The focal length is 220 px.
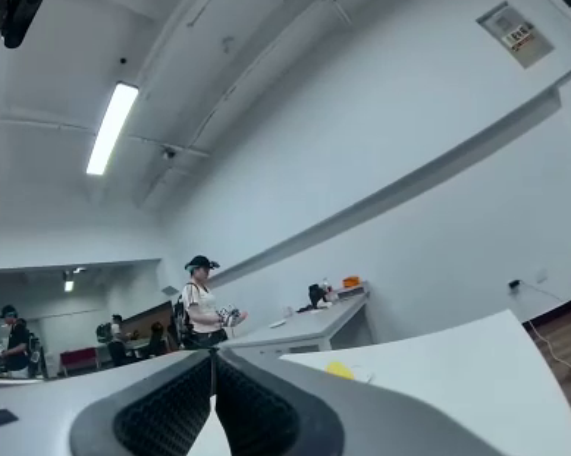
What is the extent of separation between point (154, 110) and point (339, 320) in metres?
2.769

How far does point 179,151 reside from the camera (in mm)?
2570

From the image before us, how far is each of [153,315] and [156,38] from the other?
4.728 meters

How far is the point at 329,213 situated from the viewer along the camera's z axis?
82.11 inches

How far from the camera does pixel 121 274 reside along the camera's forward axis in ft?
14.334

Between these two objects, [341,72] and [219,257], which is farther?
[219,257]

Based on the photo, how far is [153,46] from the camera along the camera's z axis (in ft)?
4.514

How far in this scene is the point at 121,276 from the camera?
4360mm

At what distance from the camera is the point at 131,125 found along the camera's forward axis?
6.894 ft

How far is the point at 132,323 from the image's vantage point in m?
4.283

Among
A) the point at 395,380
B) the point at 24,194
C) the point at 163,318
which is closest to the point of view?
the point at 395,380

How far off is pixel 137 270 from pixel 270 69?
5.118 meters

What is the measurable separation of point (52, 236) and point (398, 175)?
4169mm

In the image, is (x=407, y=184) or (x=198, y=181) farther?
(x=198, y=181)

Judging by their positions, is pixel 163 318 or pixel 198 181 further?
pixel 163 318

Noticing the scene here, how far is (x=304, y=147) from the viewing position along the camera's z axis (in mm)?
2197

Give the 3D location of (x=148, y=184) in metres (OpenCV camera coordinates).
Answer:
(-2.233, -0.784, 3.201)

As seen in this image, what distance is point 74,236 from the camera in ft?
7.447

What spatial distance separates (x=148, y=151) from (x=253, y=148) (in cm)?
148.5

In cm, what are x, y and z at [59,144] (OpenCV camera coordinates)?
(-266.1, -112.7, 171.8)

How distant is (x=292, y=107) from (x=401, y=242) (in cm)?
164.3

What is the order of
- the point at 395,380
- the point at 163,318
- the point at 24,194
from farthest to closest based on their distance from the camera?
the point at 163,318 → the point at 24,194 → the point at 395,380

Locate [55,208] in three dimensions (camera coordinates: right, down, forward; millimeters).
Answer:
(-3320, -347, 2121)
